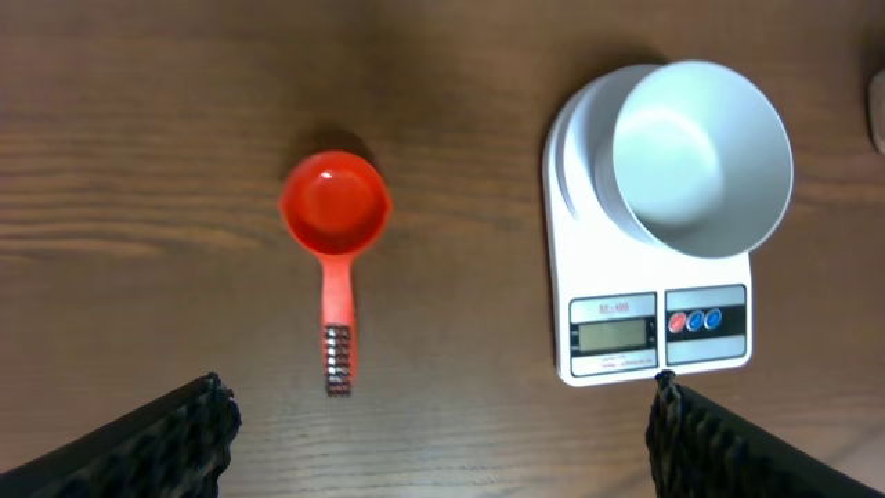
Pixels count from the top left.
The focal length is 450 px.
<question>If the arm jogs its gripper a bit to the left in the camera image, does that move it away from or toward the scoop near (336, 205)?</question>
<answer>Toward</answer>
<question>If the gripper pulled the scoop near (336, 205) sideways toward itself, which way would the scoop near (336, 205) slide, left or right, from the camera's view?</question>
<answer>Right</answer>
